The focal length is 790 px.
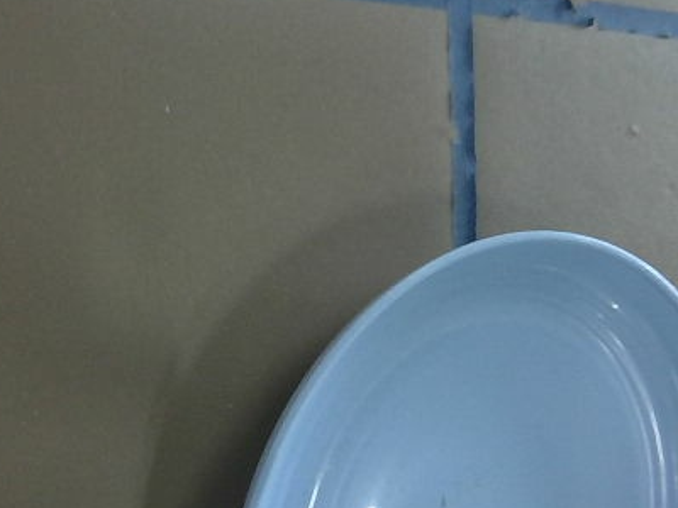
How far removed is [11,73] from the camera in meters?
0.187

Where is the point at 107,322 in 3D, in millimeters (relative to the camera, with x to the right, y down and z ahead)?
(-59, 17, 200)

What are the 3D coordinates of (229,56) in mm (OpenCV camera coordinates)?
(-30, -54, 214)

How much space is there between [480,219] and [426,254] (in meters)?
0.024

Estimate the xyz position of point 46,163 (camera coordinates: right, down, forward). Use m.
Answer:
(-0.072, -0.022, 0.192)

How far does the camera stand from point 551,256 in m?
0.244

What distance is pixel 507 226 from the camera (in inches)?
10.38

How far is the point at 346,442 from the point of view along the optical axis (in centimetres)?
22.8

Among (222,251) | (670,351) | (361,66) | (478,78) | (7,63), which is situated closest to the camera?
(7,63)

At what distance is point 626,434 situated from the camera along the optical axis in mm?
286

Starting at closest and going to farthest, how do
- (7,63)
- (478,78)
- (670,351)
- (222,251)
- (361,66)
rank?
1. (7,63)
2. (222,251)
3. (361,66)
4. (478,78)
5. (670,351)

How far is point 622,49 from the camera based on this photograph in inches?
11.35

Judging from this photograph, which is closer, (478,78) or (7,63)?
(7,63)

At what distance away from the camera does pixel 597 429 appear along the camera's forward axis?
27.9cm

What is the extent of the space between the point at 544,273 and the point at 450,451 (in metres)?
0.063

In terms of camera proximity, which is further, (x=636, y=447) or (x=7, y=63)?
(x=636, y=447)

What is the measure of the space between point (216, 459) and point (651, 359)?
160 millimetres

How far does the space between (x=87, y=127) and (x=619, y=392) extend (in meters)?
0.201

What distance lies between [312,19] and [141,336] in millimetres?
102

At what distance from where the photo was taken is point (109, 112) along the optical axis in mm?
199

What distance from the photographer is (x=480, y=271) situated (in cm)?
23.5
